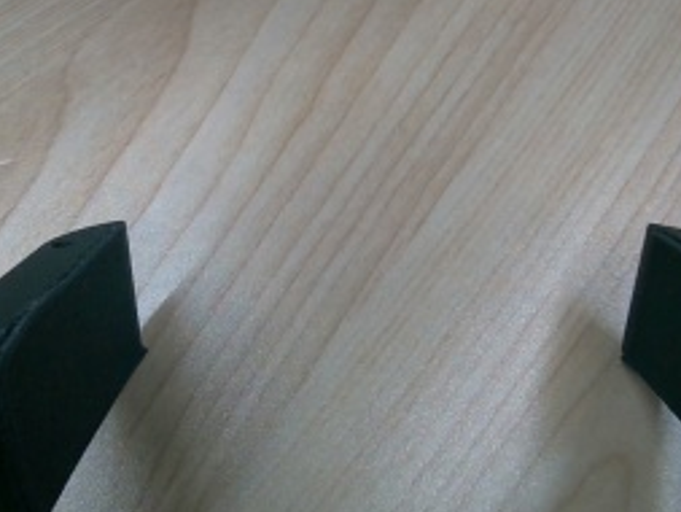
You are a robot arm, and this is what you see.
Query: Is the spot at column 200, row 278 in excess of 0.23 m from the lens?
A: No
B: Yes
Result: A
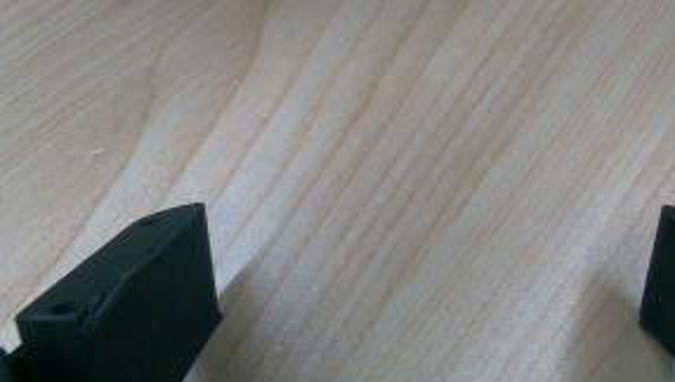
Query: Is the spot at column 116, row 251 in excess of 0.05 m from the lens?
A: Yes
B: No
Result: A
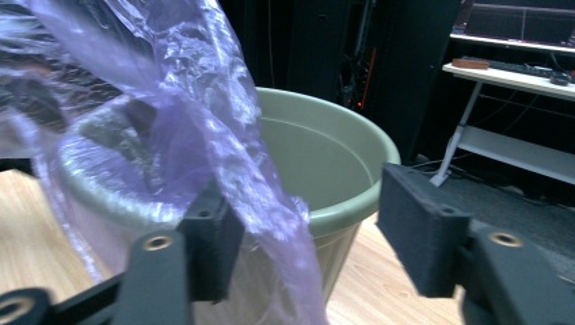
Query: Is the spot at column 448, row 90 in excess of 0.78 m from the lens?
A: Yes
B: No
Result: A
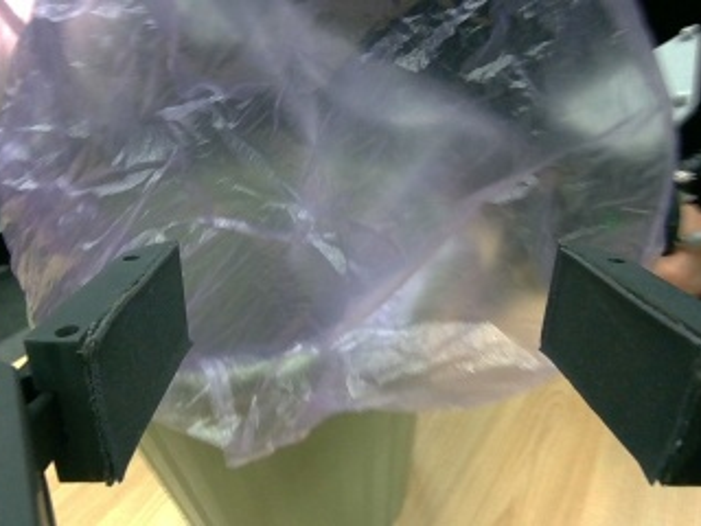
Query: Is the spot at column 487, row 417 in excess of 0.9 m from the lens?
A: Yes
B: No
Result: B
